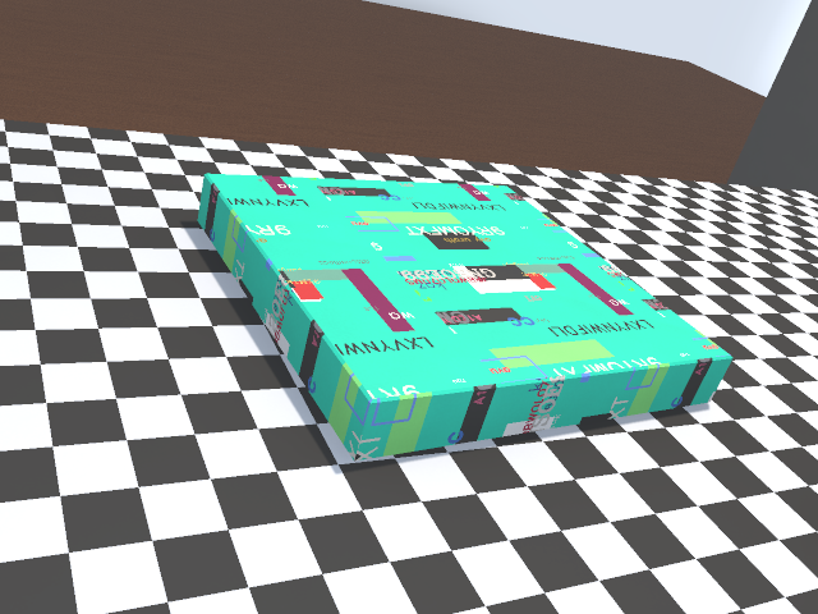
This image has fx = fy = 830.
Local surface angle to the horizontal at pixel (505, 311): 0 degrees
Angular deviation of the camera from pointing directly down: 62 degrees
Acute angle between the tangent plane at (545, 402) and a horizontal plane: 90 degrees
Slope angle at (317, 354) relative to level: 90 degrees
